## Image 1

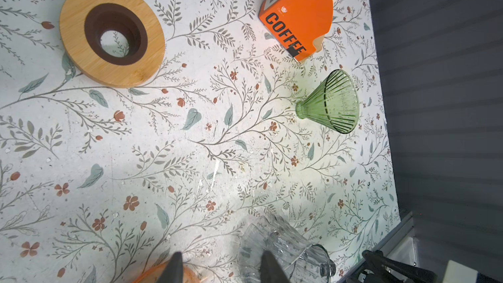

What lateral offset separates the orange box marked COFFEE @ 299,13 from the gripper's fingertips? 12.2 cm right
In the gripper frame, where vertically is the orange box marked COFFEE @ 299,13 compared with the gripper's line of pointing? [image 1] 9.2 cm up
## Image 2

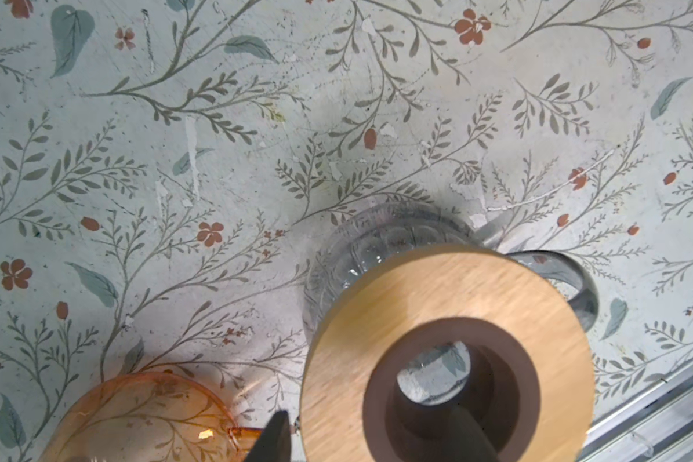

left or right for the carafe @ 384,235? right
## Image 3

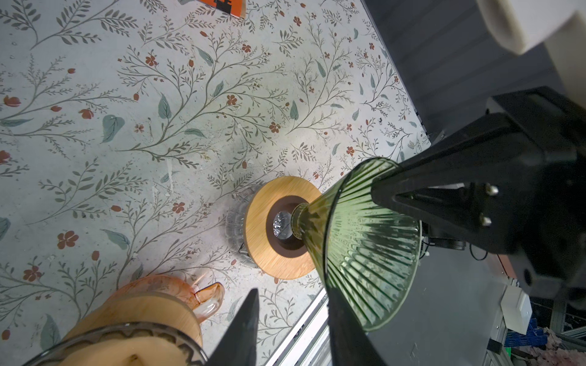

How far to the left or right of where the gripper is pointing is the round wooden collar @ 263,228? 2.7 cm left
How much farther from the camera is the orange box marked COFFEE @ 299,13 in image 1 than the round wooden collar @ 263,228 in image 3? 13.5 cm
